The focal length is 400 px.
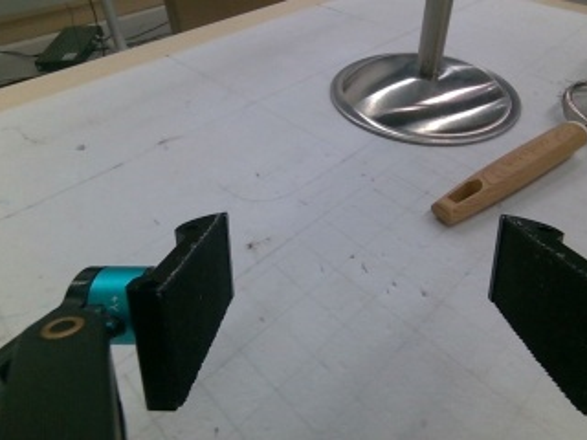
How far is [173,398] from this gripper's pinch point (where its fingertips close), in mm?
61

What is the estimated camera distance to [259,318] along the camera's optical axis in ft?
0.590

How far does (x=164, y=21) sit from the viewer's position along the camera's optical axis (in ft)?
7.146

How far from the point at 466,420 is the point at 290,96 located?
25.9 cm

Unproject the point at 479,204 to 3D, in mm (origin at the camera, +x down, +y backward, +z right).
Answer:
(-9, -211, 102)

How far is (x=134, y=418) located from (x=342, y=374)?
0.079m

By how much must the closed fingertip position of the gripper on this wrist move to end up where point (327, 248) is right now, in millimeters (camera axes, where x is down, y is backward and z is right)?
(7, -94, 0)

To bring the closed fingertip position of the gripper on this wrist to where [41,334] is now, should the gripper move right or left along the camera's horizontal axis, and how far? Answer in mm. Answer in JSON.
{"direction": "left", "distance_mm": 58}

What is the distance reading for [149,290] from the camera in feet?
0.231

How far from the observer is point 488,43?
1.272 feet

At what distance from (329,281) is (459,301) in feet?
0.202

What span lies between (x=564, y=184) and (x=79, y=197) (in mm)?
294

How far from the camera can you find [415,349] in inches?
6.48

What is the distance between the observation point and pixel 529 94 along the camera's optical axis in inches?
12.29

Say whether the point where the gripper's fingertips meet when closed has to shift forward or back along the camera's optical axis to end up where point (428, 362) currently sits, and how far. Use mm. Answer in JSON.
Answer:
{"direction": "forward", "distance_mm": 48}

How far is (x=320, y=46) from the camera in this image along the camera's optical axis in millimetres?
392

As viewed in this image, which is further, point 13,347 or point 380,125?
point 380,125

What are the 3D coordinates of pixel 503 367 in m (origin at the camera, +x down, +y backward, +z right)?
(0.061, -0.156, 0.086)

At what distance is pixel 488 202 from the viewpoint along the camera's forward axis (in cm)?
21.3

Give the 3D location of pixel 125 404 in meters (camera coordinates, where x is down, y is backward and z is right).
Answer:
(0.069, -0.154, -0.063)

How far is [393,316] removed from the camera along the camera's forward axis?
6.95 inches

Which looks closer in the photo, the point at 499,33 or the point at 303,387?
the point at 303,387

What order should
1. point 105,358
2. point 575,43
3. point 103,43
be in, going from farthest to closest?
1. point 103,43
2. point 575,43
3. point 105,358

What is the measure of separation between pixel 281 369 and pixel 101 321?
0.353ft

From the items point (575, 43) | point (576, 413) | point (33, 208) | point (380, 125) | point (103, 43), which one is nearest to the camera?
point (576, 413)

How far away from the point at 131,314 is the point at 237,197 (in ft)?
0.559
